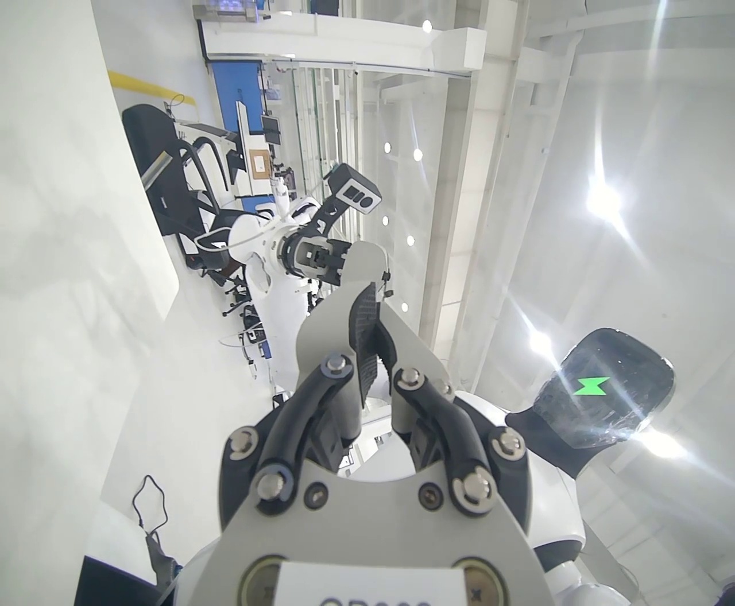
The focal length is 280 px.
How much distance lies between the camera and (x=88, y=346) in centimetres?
30.3

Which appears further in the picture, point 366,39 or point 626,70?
point 366,39

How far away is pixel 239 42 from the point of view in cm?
381.4

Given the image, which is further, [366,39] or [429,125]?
[429,125]

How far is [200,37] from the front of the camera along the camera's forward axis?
3913mm

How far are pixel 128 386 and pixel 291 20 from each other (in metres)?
5.309

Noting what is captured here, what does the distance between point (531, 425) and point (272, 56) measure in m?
5.530

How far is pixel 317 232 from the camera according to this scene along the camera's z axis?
378 millimetres

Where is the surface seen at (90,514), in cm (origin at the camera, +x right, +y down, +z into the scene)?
(-28.8, 21.5, 24.9)

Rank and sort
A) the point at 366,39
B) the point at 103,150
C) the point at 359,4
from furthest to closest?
the point at 359,4 > the point at 366,39 > the point at 103,150

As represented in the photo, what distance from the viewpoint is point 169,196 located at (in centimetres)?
101.5

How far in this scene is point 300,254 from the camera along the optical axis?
32.0 centimetres

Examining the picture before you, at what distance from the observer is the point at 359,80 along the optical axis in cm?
504.9

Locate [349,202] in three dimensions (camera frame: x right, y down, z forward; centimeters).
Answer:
(-3.1, -12.7, 34.4)

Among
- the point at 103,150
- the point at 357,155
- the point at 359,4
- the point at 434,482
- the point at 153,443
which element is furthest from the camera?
the point at 357,155

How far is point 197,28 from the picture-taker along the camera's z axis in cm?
394.7

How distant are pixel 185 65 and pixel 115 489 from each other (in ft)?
14.862

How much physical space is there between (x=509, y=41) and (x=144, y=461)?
5.314 m

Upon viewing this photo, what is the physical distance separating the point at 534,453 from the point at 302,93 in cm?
725.1

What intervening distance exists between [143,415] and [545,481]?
6.934 ft

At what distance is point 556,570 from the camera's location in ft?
1.092

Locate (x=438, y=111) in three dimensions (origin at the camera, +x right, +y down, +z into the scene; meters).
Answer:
(1.026, -3.077, 4.310)

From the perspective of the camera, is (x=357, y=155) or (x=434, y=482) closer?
(x=434, y=482)
